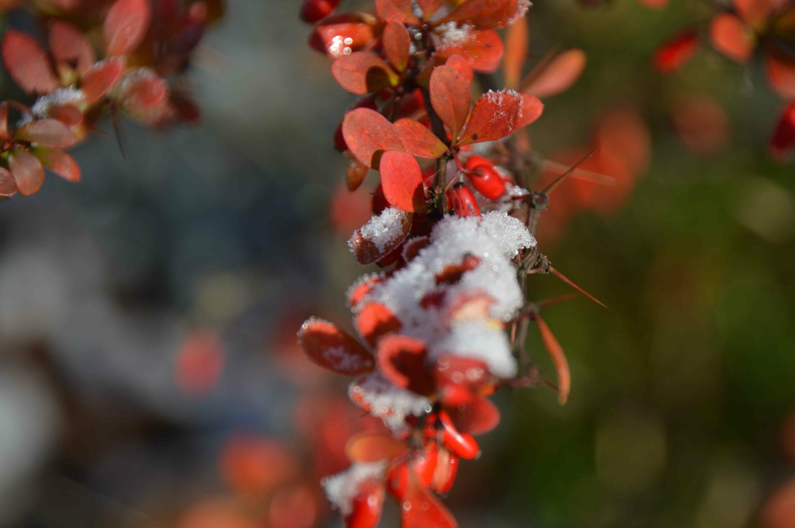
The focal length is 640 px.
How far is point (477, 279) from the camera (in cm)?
11.0
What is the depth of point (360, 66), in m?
0.129
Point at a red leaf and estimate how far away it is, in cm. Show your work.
Pixel: (556, 360)
Opposite edges: (540, 317), (568, 399)
Apparent size = sqrt((568 - 540)^2 + (399 - 317)^2) = 87 px
Real size: about 1.8 cm
Distance from the camera = focal length * real size / apparent size = 640 * 1.8 / 87 = 13.2 cm
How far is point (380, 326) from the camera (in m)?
0.116
